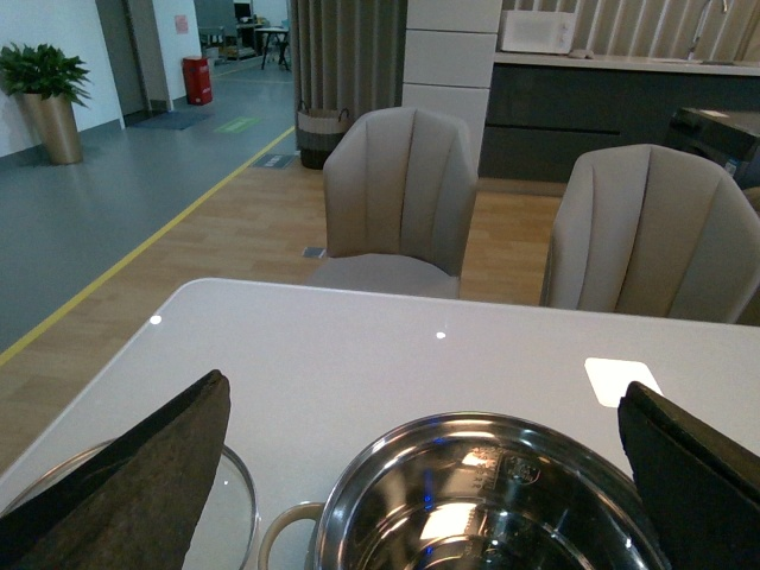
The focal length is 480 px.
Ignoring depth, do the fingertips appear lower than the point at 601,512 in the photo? Nope.
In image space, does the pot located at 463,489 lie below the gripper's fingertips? Yep.
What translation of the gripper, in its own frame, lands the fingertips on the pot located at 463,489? 60 millimetres to the right / 261 millimetres down / 174 millimetres forward.
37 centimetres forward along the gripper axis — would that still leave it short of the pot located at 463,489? Nope.
